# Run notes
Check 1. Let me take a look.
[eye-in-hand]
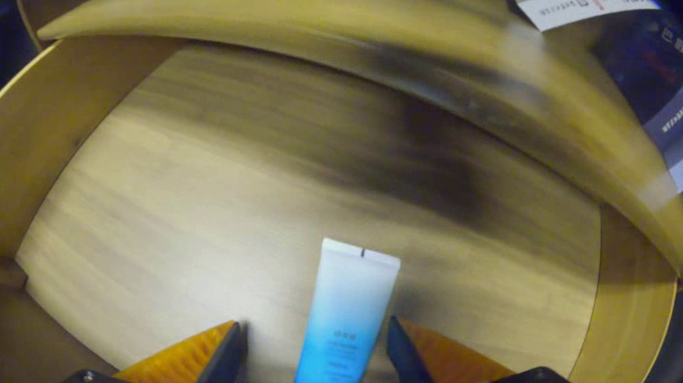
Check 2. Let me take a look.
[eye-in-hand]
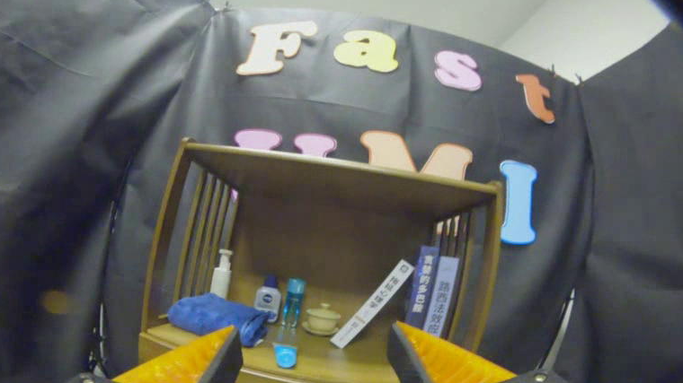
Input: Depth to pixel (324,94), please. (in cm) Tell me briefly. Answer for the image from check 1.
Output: Its depth is about 21.0 cm.
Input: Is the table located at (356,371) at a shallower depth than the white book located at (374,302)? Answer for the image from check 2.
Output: yes
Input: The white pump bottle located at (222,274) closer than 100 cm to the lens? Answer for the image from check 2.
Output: yes
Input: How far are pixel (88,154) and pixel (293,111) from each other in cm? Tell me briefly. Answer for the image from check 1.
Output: approx 17.0 cm
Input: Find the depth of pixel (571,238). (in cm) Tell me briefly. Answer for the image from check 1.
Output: Somewhere near 18.7 cm.
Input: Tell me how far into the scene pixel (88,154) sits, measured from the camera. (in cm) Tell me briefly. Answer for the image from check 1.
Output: Depth: 16.7 cm.
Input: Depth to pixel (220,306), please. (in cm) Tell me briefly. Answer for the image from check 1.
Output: Approximately 14.1 cm.
